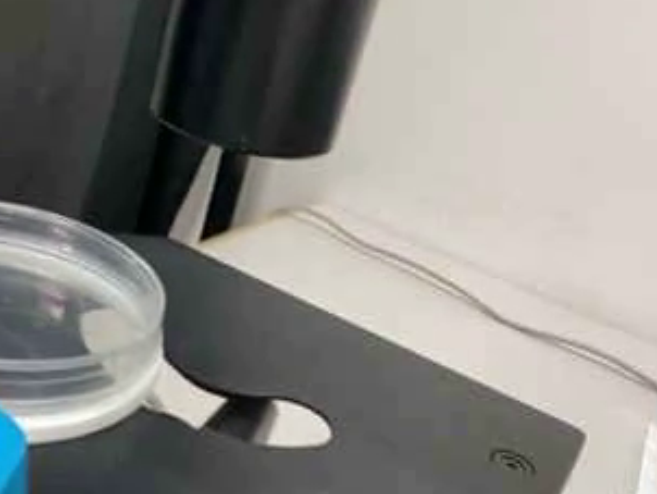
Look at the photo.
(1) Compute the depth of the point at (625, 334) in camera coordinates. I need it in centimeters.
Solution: It's 91.6 cm away.
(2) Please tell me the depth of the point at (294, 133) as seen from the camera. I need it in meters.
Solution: Approximately 0.225 m.
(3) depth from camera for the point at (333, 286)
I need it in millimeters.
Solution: 877 mm from the camera.
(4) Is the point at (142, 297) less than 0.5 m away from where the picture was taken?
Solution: yep
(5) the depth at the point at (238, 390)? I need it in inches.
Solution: 11.1 in from the camera.
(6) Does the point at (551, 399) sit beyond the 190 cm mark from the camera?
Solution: nope
